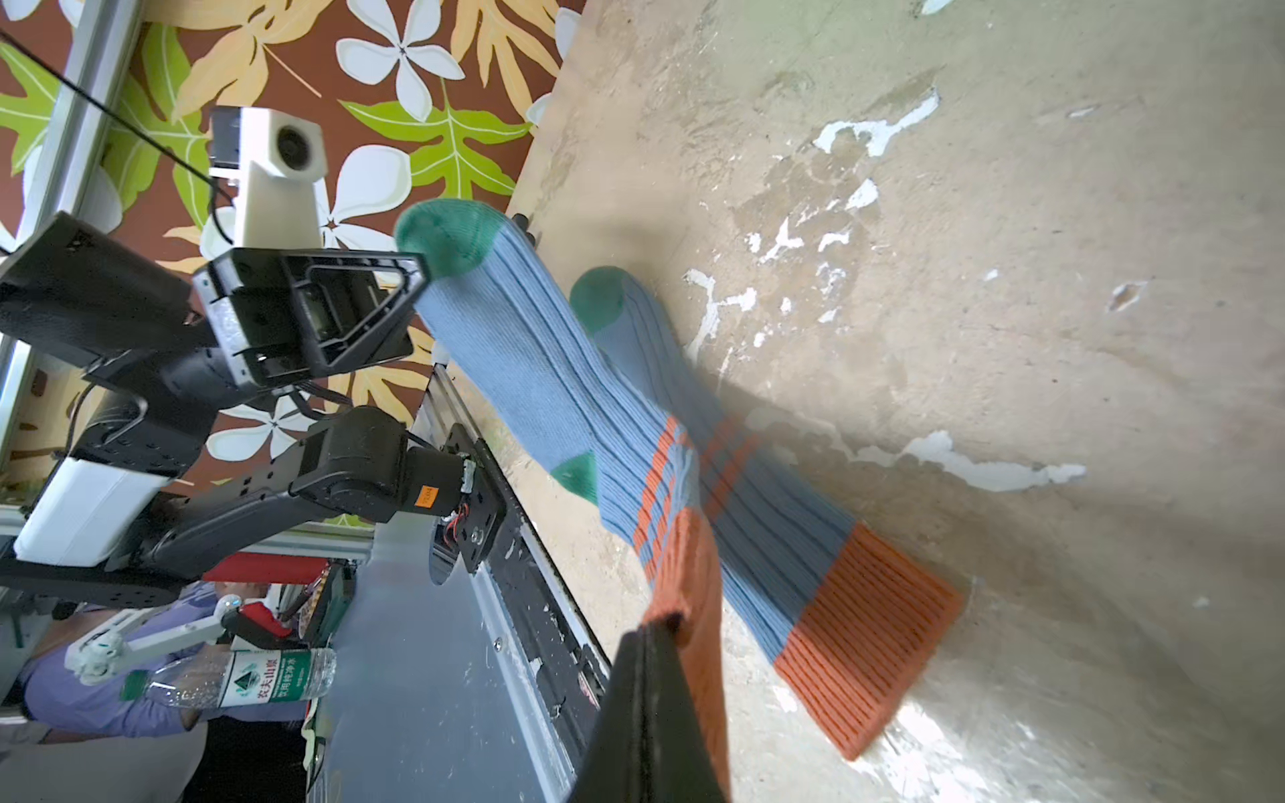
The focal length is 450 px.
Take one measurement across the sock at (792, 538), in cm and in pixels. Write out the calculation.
True size ≈ 29.9 cm
Edges: (583, 276), (909, 684)
Apparent size = √((909 - 583)² + (684 - 276)²) = 522 px
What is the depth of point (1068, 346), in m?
0.15
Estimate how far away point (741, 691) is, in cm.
20.7
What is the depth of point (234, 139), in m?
0.24
